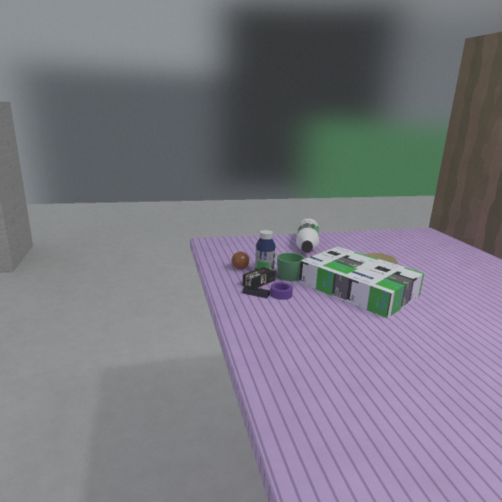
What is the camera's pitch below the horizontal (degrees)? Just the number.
20

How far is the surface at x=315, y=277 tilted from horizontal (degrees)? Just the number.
90

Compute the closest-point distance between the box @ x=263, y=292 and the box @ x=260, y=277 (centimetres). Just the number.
0.6

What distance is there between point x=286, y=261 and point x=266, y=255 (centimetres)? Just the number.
6.1

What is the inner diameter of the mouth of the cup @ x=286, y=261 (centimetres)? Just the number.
5.8

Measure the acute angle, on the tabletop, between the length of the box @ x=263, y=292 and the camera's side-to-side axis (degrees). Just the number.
22

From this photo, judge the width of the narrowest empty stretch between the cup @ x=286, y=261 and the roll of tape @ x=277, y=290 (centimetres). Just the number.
4.6

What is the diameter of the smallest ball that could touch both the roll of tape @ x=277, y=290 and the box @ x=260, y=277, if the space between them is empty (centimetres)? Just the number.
3.3

